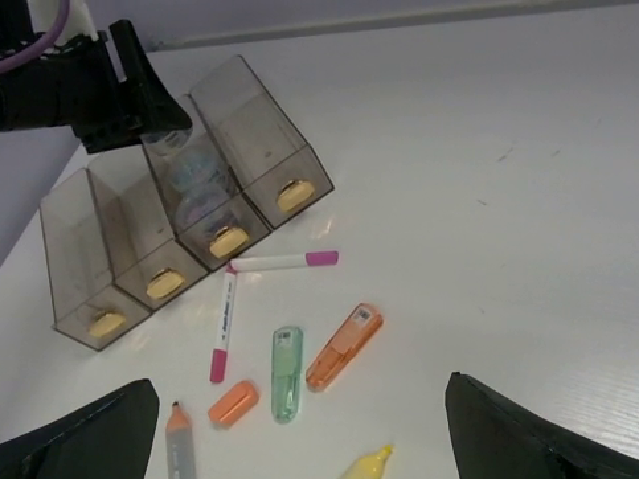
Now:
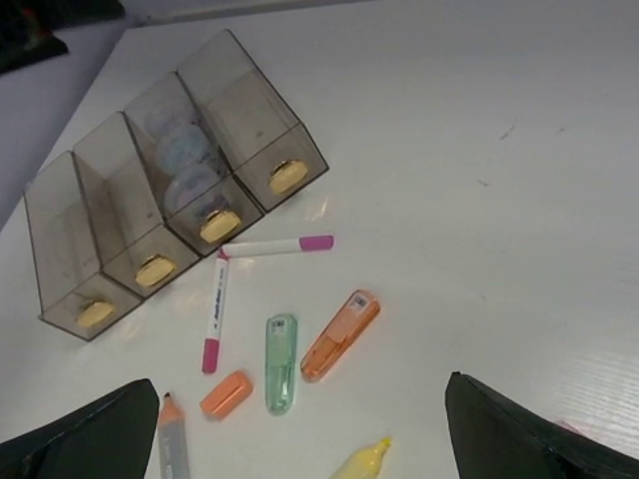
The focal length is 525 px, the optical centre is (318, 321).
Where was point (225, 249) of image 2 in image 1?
[233, 264]
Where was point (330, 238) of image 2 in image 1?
[335, 254]
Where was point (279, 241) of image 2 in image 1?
[286, 256]
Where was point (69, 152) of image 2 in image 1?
[84, 169]
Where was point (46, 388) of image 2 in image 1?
[57, 397]
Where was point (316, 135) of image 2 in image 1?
[322, 156]
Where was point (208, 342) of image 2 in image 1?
[216, 352]
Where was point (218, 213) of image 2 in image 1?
[227, 229]
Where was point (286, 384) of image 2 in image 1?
[291, 393]
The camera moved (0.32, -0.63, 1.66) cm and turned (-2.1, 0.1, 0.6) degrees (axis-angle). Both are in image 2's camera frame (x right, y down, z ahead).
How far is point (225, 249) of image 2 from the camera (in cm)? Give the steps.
Same point in image 1: (233, 264)
Lens distortion: small
Corrected for the turn = (233, 264) rotated by (2.1, -0.1, -0.6) degrees = (231, 245)
Parallax in x = 231 − 225 = 6 px, too small to triangulate
Estimated depth ≈ 51.8 cm
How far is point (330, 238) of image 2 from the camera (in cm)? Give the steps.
Same point in image 1: (335, 254)
Lens distortion: small
Corrected for the turn = (335, 254) rotated by (2.1, -0.1, -0.6) degrees = (333, 234)
Parallax in y = 234 − 238 = -4 px, too small to triangulate
Estimated depth ≈ 47.5 cm
